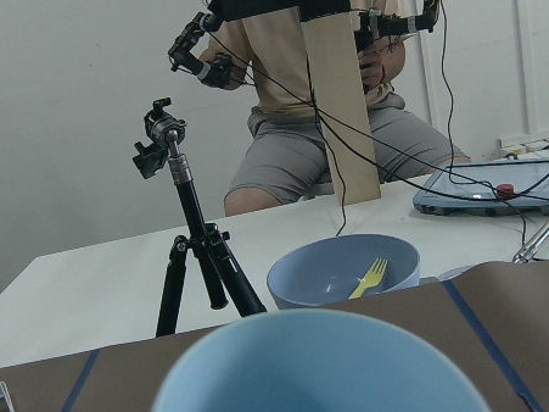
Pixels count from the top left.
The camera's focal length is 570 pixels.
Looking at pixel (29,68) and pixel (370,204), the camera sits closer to pixel (370,204).
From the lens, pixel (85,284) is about 111 centimeters away.
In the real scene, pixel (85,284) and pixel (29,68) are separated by 157 centimeters, point to point.
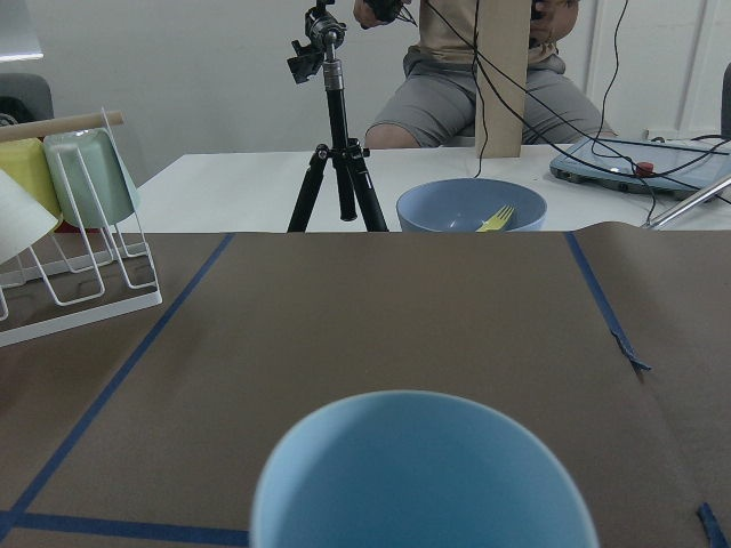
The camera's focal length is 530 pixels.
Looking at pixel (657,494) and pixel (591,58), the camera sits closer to pixel (657,494).
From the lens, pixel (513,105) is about 110 centimeters away.
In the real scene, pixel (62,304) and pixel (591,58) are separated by 232 centimeters, point to point.
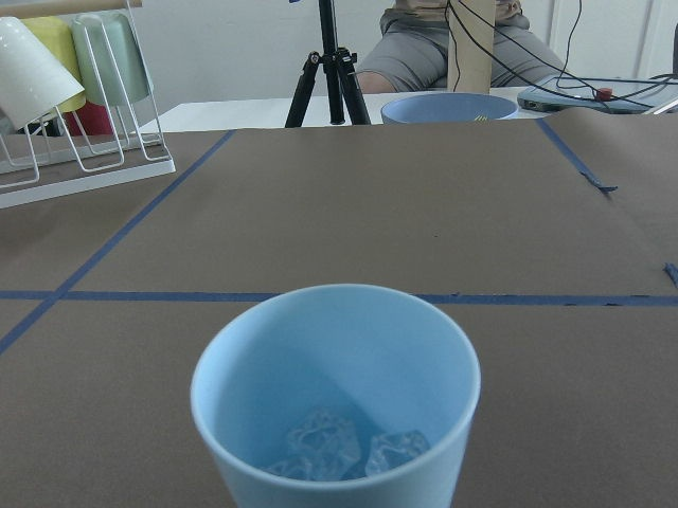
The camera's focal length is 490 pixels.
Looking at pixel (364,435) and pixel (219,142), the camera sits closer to pixel (364,435).
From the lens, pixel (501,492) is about 19 centimeters away.
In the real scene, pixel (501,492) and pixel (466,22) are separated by 112 centimeters, point to point.
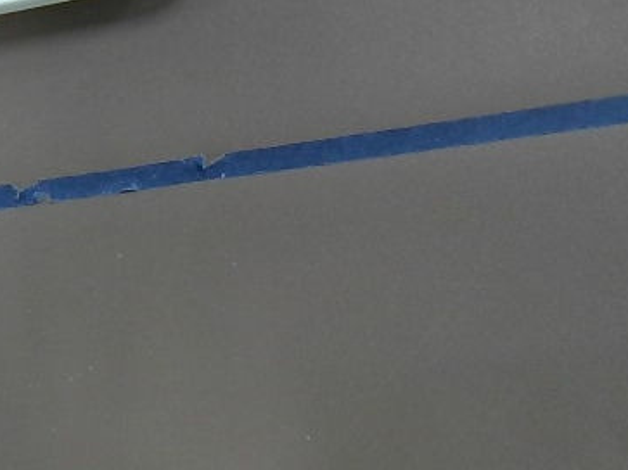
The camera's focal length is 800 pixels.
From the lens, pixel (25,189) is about 33 centimeters away.
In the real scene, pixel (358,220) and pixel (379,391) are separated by 6 centimeters, point to point.
